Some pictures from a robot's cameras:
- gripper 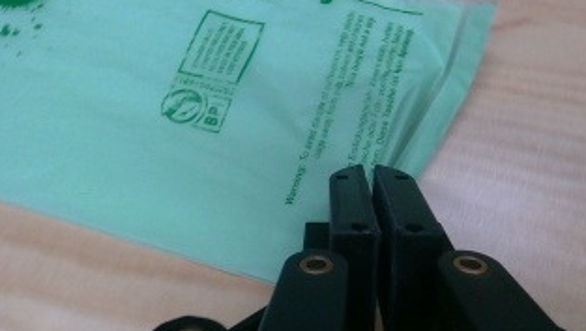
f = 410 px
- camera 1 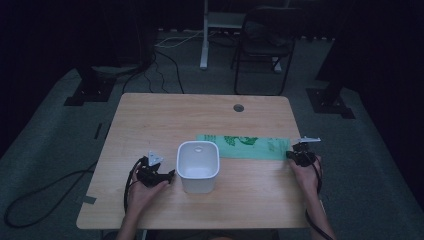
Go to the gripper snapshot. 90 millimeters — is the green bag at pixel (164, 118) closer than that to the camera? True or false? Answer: false
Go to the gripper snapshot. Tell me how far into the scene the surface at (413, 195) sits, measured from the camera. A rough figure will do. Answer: 87 millimeters
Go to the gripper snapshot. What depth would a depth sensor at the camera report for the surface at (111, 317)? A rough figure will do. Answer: 125 millimeters
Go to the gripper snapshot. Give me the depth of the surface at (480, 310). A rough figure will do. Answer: 57 millimeters
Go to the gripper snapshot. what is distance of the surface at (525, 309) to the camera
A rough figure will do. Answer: 57 millimeters
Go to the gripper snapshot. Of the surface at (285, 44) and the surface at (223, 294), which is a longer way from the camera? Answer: the surface at (285, 44)
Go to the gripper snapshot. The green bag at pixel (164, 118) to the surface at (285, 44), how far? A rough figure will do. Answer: 52 millimeters
